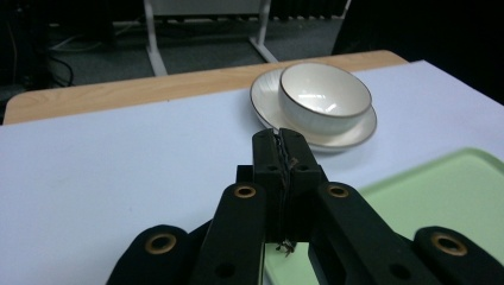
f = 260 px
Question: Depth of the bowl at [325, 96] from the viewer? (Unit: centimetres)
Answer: about 36.2 centimetres

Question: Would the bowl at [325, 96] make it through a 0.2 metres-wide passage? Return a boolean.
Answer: true

